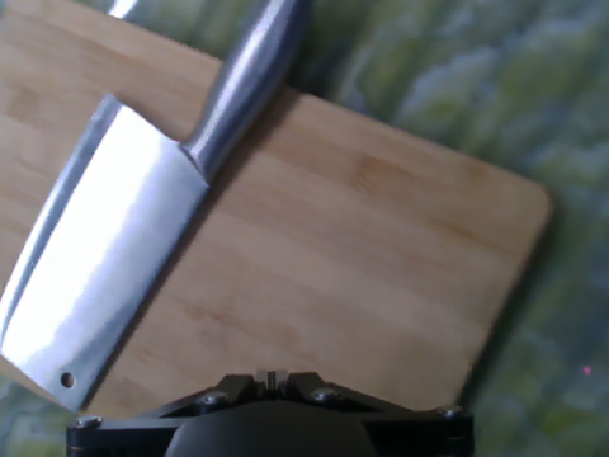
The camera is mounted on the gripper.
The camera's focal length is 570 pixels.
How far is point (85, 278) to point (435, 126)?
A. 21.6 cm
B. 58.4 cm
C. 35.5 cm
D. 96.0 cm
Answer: A
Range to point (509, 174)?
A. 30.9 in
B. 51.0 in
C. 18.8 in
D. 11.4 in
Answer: D
